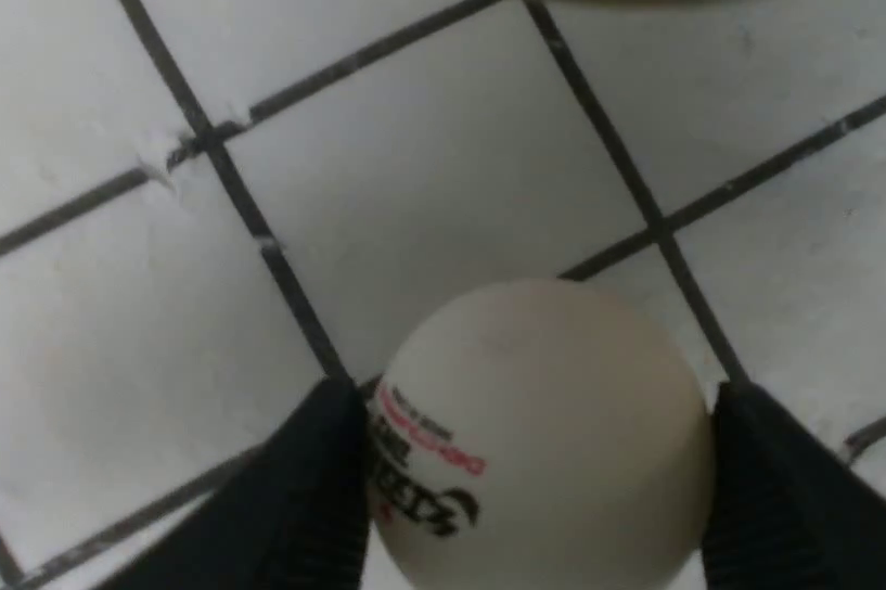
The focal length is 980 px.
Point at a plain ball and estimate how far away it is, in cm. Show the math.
Location: (543, 456)
Edge pixels: (371, 435), (711, 435)
Span in the image = 711 - 371 = 340 px
Actual span ~ 3.7 cm
Distance = focal length * actual span / span in the image = 980 * 3.7 / 340 = 10.7 cm
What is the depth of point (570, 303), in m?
0.110
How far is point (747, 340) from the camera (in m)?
0.136
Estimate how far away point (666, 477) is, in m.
0.101
